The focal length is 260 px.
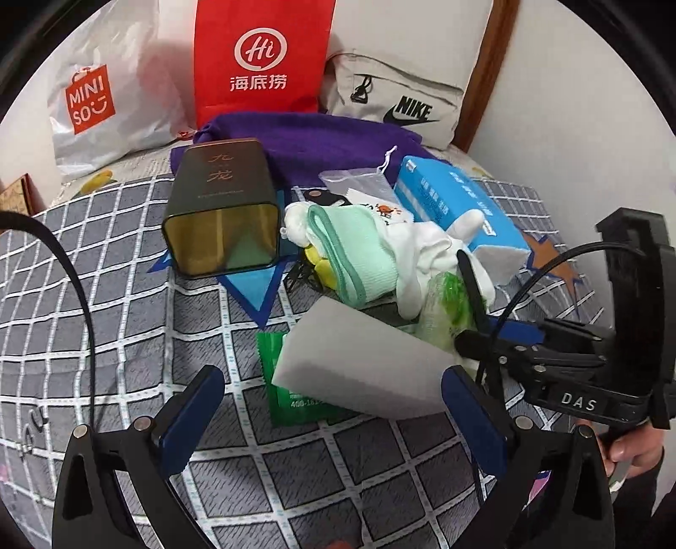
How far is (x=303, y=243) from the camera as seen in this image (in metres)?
0.167

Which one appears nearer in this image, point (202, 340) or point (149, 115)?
point (202, 340)

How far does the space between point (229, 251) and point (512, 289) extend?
0.908 ft

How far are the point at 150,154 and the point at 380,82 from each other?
0.428m

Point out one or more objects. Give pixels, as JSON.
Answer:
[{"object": "white sponge", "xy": [359, 367]}]

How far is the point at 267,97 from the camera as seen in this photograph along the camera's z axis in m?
0.345

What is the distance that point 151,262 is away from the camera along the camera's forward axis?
17.4 cm

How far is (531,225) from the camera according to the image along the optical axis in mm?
362

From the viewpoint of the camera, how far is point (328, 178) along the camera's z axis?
24.7 centimetres

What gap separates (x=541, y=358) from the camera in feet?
0.345

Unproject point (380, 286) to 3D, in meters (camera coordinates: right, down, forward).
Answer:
(0.028, -0.004, 0.155)

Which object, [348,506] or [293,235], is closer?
[348,506]

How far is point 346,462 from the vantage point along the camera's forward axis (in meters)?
0.122

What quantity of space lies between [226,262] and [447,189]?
211 millimetres

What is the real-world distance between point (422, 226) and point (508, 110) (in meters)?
0.712

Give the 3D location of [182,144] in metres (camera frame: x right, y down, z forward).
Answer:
(-0.248, -0.245, 0.322)

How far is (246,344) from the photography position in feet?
0.503

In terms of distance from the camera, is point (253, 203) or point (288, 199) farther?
point (288, 199)
